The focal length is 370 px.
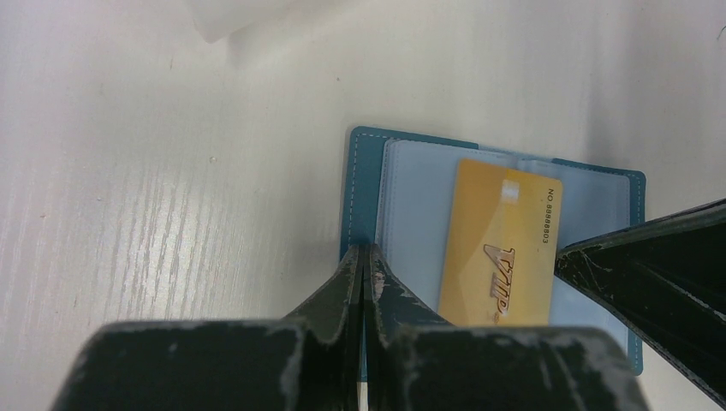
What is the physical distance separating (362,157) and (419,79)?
0.045m

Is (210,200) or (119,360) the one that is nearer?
(119,360)

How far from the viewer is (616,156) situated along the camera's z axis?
0.627ft

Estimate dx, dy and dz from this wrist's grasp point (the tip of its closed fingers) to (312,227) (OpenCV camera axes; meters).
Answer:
(-0.021, -0.010, -0.001)

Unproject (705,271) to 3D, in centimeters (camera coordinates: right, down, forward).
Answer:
(10.9, 2.1, 11.9)

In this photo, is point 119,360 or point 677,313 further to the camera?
point 677,313

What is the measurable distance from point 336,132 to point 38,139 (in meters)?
0.103

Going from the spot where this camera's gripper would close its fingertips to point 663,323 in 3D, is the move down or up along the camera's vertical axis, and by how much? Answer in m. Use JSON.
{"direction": "down", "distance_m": 0.024}

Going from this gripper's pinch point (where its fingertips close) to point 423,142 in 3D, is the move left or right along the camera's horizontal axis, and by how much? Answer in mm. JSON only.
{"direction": "right", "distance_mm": 25}

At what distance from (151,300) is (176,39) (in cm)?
9.6

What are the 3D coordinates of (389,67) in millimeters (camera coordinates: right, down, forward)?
(9, -60, 159)

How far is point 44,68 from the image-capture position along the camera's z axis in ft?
0.411

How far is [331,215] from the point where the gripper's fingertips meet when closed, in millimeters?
20

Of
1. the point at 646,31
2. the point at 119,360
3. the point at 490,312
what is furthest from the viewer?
the point at 646,31

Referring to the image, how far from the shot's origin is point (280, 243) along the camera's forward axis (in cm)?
14.5

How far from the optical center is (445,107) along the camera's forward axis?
0.165 metres

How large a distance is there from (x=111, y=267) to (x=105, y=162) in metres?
0.037

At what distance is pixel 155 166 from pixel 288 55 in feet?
0.218

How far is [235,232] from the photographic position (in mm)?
141

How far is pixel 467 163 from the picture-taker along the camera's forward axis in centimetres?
16.0

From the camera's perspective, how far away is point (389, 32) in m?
0.159

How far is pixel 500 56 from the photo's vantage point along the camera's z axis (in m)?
0.174

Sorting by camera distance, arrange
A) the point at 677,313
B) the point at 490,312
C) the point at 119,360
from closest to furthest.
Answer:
the point at 119,360 → the point at 677,313 → the point at 490,312

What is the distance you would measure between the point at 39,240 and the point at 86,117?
0.045 meters

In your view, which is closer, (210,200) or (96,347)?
(96,347)

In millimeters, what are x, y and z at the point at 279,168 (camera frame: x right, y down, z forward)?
(-35, -15, 146)

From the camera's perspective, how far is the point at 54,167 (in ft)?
0.412
